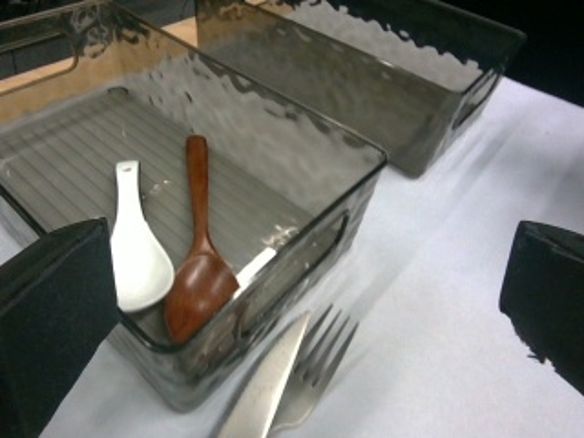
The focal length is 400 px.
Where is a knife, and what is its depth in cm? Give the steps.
Pixel: (261, 384)
Endpoints: (254, 370), (284, 389)
Size in pixels = sqrt((284 - 254)^2 + (389 - 370)^2) = 36 px
True size: about 1.6 cm
Distance from the camera = focal length * true size / size in pixels = 400 * 1.6 / 36 = 17.8 cm
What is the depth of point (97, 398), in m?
0.188
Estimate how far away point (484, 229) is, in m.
0.287
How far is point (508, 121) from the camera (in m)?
0.386
